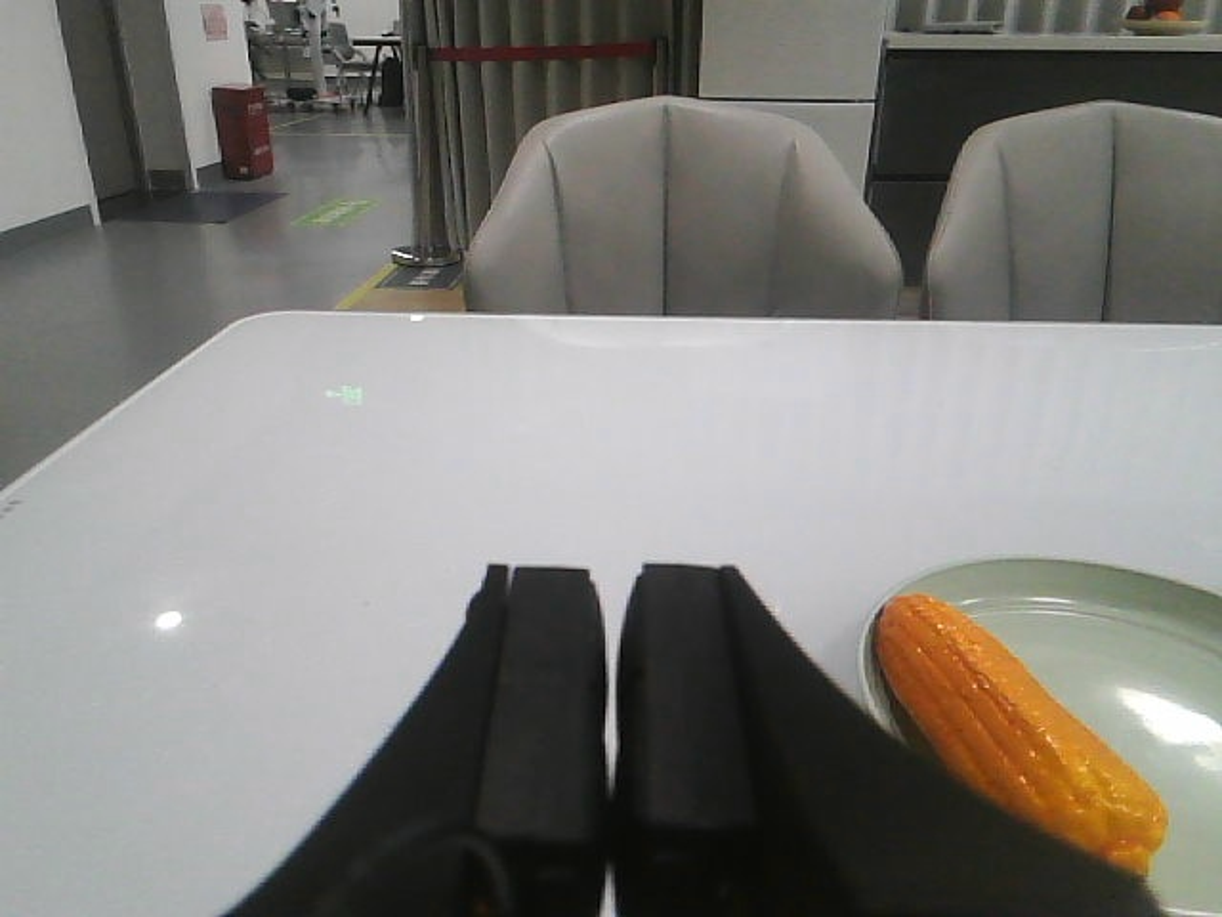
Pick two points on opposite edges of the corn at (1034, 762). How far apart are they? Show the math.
Physical size ~ 12.8 cm
Opposite edges: (881, 615), (1147, 871)
Size in pixels = sqrt((1147 - 881)**2 + (871 - 615)**2) = 369 px
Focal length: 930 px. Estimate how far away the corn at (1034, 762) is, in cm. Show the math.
Distance from the camera = focal length * physical size / size in pixels = 930 * 12.8 / 369 = 32.3 cm
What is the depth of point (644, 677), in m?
0.09
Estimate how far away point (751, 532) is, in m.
0.51
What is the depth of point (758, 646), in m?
0.10
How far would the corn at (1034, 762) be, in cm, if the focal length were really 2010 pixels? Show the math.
Distance from the camera = focal length * physical size / size in pixels = 2010 * 12.8 / 369 = 69.7 cm
